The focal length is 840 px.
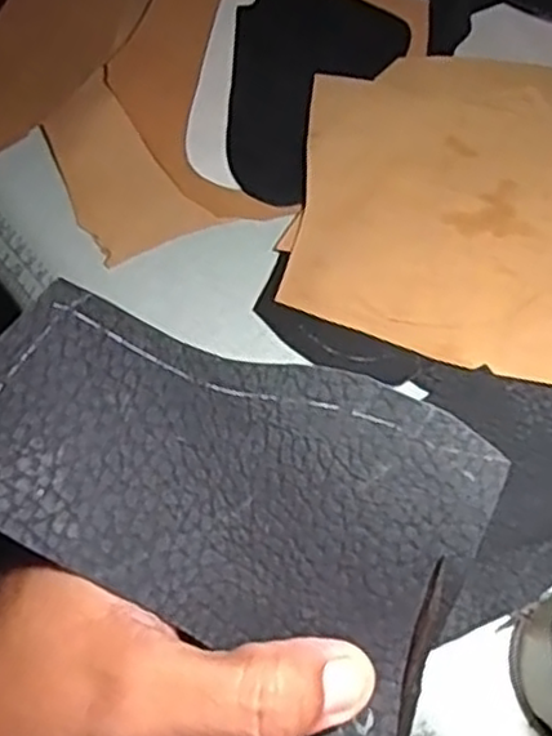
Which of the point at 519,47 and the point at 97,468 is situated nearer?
the point at 97,468

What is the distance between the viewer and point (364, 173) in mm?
437

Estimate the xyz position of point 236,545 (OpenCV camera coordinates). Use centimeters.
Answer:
(-1.1, 4.9, 23.8)

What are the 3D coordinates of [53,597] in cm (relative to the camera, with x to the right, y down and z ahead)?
(-5.8, 5.9, 22.4)

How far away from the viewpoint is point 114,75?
18.04 inches

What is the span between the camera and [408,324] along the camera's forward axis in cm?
40.5

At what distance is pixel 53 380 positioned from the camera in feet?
0.753

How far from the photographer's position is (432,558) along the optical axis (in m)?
0.234

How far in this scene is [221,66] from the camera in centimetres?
46.0

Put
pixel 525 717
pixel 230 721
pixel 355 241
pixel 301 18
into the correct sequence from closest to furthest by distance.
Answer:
pixel 230 721 < pixel 525 717 < pixel 355 241 < pixel 301 18

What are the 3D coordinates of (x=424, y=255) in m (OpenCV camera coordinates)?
(0.075, -0.057, 0.419)

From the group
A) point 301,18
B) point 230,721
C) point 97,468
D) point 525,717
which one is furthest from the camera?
point 301,18

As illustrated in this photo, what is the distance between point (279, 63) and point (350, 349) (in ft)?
0.568

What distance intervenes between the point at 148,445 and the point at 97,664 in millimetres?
57

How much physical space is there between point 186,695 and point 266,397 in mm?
78

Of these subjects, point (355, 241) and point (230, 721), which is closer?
point (230, 721)

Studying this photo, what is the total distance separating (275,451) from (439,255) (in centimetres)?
21.5

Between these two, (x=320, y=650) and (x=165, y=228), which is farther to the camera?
(x=165, y=228)

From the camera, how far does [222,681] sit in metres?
0.211

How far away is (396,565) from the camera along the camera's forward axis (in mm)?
235

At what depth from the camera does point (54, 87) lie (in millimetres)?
464

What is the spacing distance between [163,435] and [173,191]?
238 mm

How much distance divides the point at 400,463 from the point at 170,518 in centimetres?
6.5
